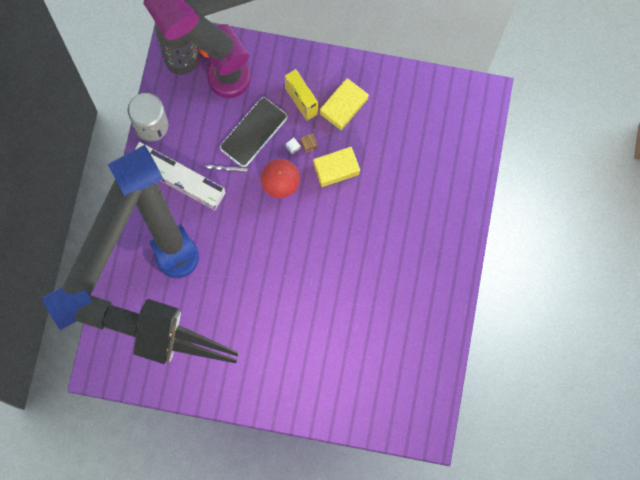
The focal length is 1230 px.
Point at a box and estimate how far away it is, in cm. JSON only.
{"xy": [301, 94], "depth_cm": 259.1}
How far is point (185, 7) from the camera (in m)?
2.18
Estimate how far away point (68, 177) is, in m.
3.35
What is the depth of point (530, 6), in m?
3.64
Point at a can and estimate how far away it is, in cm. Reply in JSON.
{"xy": [148, 117], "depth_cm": 254.3}
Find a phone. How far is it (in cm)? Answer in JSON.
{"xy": [253, 132], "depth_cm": 264.6}
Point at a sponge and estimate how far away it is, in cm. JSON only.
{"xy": [336, 167], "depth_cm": 259.7}
